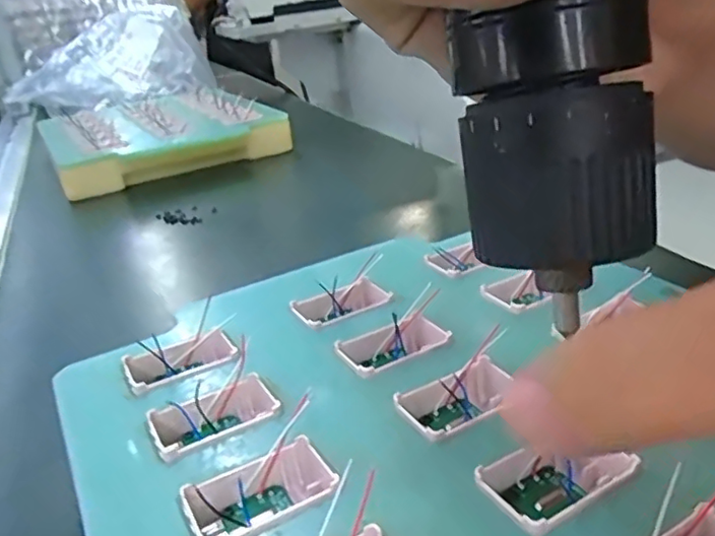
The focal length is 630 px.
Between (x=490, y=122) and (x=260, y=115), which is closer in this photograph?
(x=490, y=122)

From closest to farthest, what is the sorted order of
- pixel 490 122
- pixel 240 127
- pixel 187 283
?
pixel 490 122, pixel 240 127, pixel 187 283

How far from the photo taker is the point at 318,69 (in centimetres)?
77.6

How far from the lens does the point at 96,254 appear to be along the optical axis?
1.564 feet

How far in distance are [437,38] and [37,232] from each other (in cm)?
38.8

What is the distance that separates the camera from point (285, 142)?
516 millimetres

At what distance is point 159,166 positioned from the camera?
1.545 feet

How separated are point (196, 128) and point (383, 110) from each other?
0.232 metres

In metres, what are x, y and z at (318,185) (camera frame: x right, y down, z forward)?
(-0.037, -0.079, 0.600)

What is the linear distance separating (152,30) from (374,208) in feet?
1.095

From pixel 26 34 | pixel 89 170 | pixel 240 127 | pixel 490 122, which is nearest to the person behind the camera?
pixel 490 122

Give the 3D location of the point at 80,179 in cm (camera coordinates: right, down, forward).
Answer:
(-19.6, -6.3, 44.3)

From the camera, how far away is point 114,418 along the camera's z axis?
167mm

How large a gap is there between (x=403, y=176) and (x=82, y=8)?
590mm

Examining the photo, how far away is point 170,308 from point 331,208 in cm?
17.9

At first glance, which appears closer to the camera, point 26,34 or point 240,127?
point 240,127

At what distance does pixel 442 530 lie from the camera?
0.124m

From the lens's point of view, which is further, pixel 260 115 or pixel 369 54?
pixel 369 54

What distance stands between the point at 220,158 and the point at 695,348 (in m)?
0.453

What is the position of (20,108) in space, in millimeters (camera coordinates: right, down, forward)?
(-405, -193, 754)

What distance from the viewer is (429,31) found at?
0.428 ft

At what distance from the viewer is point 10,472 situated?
1.319ft

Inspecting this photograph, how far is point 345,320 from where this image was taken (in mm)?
199
